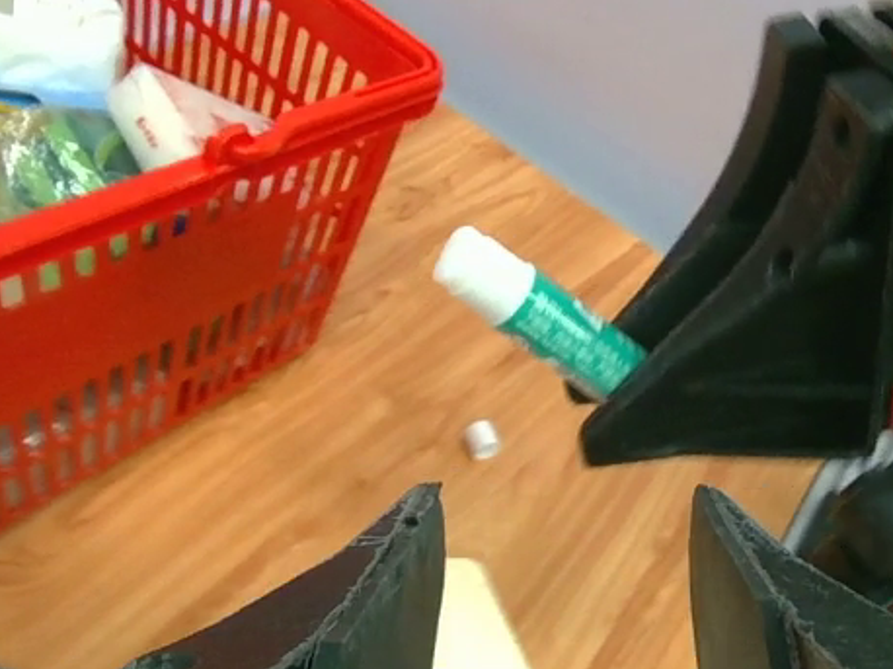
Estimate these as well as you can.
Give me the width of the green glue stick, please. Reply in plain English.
Looks like 1.7cm.
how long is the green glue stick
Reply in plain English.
Estimated 5.8cm.
